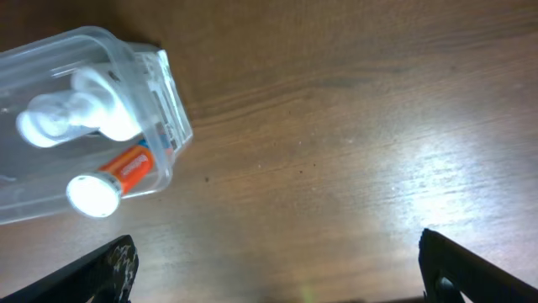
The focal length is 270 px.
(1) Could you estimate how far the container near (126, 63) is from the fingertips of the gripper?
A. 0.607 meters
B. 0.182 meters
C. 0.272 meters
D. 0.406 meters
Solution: B.
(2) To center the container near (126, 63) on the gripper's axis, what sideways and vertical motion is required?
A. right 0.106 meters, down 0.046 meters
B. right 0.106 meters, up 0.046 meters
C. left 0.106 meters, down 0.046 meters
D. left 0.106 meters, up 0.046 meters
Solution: D.
